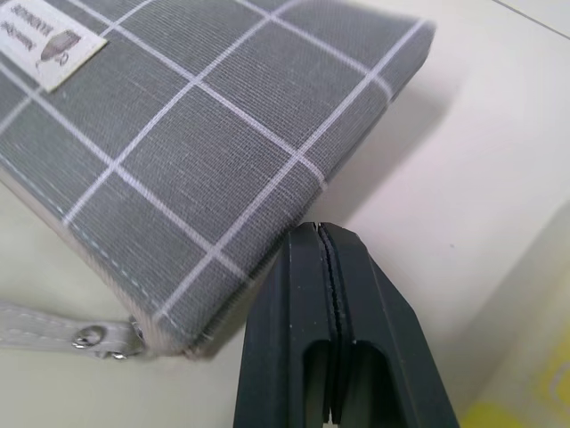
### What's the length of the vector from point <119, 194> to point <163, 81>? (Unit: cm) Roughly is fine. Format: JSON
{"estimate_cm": 4}

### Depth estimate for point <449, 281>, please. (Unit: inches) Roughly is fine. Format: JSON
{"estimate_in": 4}

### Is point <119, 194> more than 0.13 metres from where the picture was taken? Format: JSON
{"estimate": false}

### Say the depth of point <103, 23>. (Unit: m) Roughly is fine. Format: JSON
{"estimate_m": 0.11}

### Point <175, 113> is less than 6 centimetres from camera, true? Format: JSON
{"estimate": false}

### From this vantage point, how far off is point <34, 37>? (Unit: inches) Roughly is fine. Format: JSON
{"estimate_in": 4}

